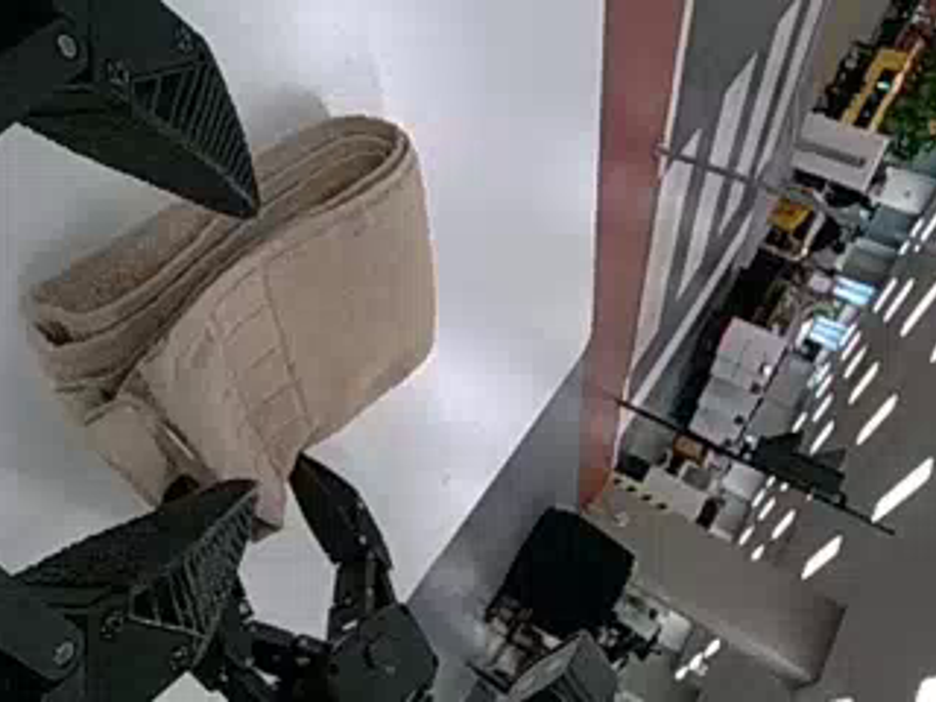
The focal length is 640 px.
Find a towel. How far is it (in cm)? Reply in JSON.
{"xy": [226, 329], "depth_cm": 28.7}
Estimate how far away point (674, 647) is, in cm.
556.6
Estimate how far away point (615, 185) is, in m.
3.124
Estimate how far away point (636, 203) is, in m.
3.525
